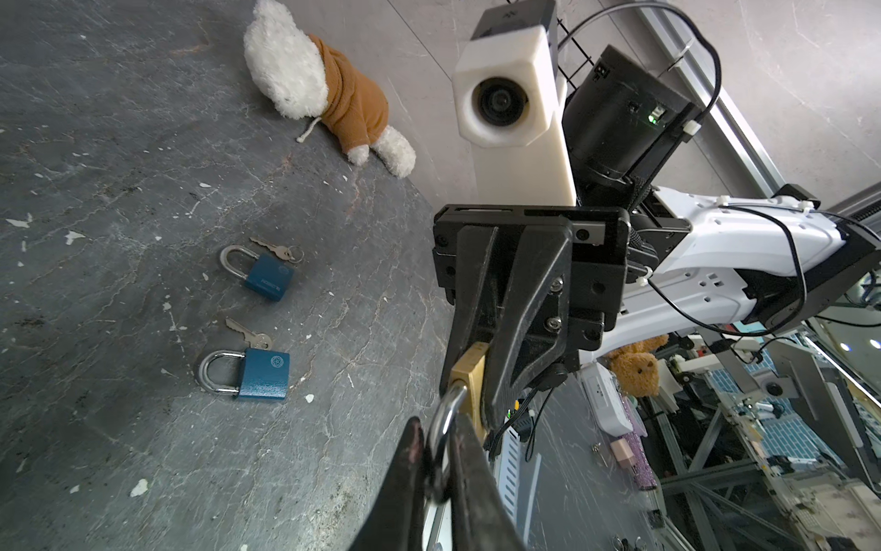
Q: Pushing it toward the image centre, which direction does the blue padlock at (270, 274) go: left or right?
A: Right.
Q: If I slice the image with a vertical cut through the gripper, which piece, left or right, would not contain the blue padlock?
A: Right.
Q: Drag the key at (258, 339) horizontally toward the nearest side edge of the frame. Which of its sides is at the back, right or left?
A: Right.
